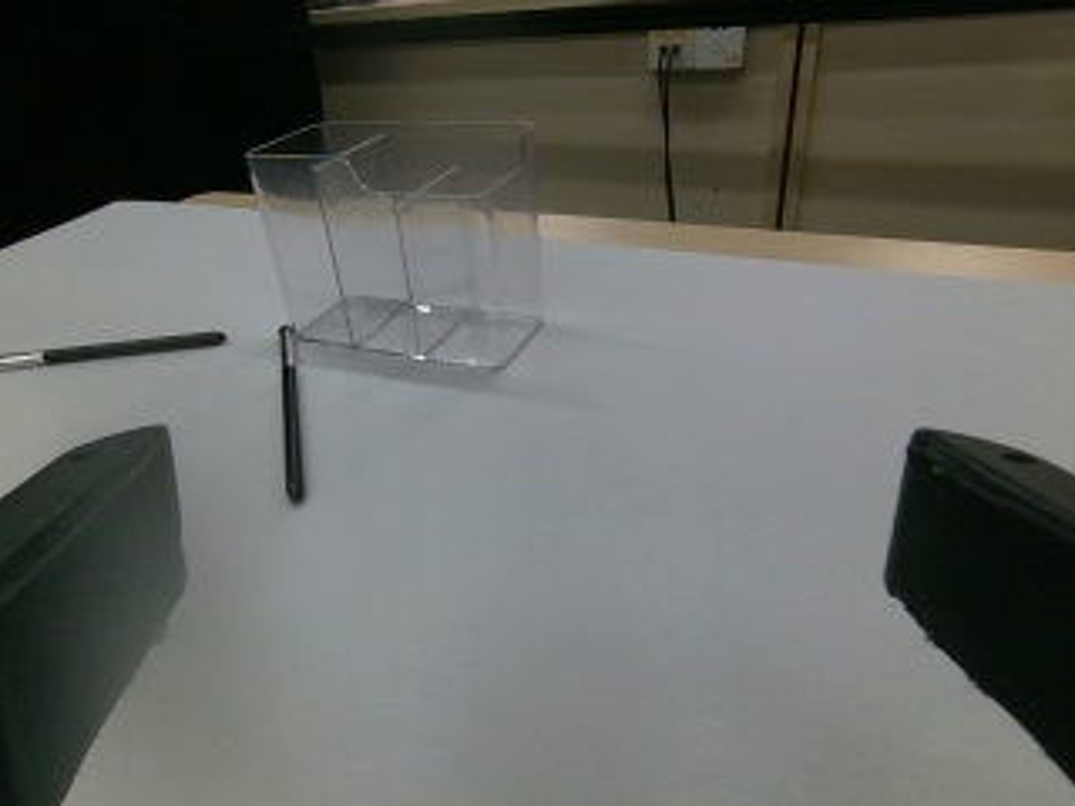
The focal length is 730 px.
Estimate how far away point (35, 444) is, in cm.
33.4
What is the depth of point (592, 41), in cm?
141.7
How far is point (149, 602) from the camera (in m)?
0.08
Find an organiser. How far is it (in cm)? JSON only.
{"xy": [394, 199], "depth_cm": 31.6}
